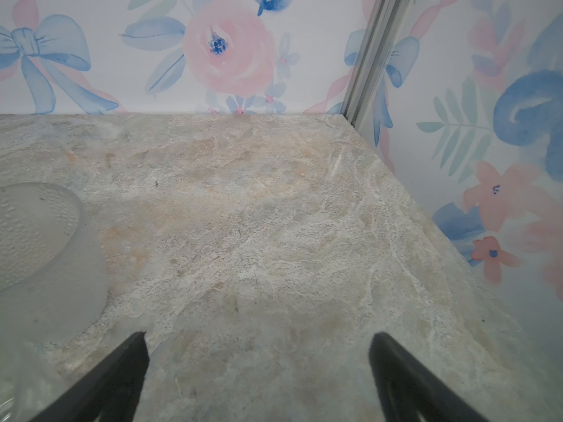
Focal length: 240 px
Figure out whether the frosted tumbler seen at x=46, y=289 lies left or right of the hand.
left
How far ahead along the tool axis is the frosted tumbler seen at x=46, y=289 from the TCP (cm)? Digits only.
3.2
